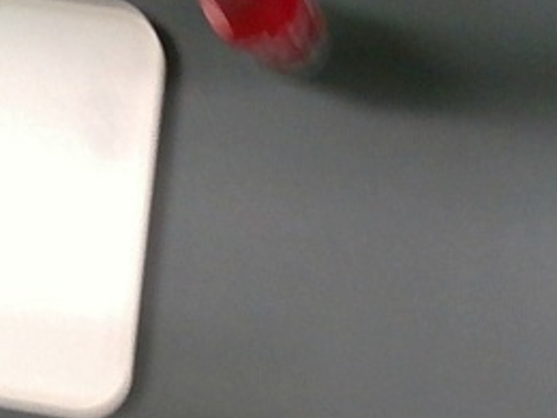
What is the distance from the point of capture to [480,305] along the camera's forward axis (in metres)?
0.52

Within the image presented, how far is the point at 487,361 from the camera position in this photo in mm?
524

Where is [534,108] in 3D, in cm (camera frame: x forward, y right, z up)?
(51.4, 15.9, 6.2)

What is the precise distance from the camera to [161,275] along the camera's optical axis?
55.2cm

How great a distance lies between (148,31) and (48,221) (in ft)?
0.46

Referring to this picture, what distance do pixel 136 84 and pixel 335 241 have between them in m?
0.16

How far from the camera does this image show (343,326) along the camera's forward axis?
21.13 inches

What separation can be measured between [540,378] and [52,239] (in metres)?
0.33

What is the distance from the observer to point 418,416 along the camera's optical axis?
0.53m

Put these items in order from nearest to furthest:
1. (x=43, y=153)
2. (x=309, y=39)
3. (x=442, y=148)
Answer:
(x=309, y=39)
(x=442, y=148)
(x=43, y=153)

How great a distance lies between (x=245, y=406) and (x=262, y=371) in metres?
0.03

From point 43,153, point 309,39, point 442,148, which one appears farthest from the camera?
point 43,153

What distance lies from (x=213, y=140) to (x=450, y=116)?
0.497 ft

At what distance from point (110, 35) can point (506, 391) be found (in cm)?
34.2

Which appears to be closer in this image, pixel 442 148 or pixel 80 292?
pixel 442 148

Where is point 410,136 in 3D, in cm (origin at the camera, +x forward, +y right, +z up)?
(52.6, 8.4, 4.5)

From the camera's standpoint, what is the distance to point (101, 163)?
1.812 feet

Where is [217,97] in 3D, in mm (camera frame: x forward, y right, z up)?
(543, -38, 69)

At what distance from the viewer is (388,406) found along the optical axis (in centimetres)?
53.4

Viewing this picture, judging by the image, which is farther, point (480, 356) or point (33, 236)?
point (33, 236)

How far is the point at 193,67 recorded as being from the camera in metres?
0.54

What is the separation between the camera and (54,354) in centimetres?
56.2
